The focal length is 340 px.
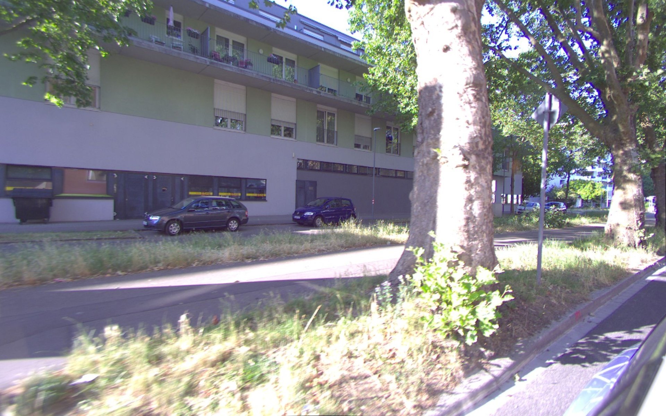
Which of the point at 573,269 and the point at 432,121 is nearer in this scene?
the point at 432,121

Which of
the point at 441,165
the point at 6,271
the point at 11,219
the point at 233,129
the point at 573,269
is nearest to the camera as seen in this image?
the point at 441,165

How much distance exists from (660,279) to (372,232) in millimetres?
6267

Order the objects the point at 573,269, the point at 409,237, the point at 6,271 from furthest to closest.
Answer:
1. the point at 573,269
2. the point at 6,271
3. the point at 409,237

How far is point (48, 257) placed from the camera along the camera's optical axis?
584 centimetres

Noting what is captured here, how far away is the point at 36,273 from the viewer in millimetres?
5065

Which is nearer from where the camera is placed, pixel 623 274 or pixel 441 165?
pixel 441 165

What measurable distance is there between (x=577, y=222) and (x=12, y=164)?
2867 cm

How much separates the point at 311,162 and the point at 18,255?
69.8 feet

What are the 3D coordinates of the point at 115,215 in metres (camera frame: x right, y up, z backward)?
(-10.52, -0.57, -17.02)

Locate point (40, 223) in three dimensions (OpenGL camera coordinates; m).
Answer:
(-12.00, -0.77, -14.33)

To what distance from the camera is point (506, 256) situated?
24.8 ft

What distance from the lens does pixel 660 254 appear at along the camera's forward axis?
9567 mm

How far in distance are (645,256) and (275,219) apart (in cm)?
1519

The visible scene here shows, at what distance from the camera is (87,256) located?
5983 mm

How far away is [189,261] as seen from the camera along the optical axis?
6519 mm

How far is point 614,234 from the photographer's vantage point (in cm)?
1013

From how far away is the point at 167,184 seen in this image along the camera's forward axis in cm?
1853

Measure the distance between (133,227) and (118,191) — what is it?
4.49 meters

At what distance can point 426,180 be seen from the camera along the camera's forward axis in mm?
4046

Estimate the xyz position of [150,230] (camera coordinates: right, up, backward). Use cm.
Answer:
(-724, -101, -1396)

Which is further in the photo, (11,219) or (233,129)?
(233,129)

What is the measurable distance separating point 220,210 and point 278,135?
9723 millimetres
